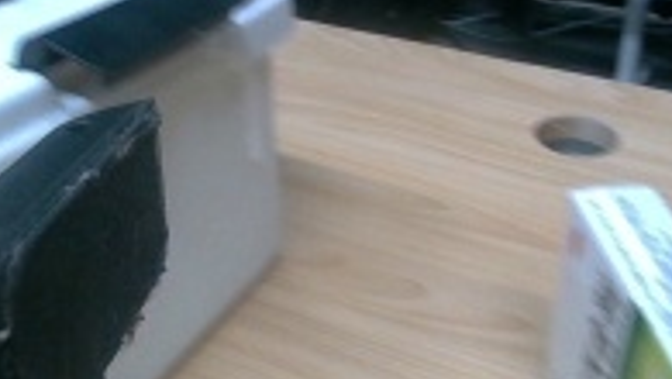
far object the surface at (370, 136) vs the surface at (249, 239)	surface at (370, 136)
Distance (the surface at (622, 229), the surface at (370, 136)) (millimetres)	247
line length the surface at (249, 239) to the surface at (184, 98) (millimetres)	89
the surface at (622, 229) depth value (millimetres)	220
further back: the surface at (480, 136) or the surface at (218, 346)	surface at (480, 136)
farther from lens, the surface at (184, 98) or the surface at (584, 39)	surface at (584, 39)
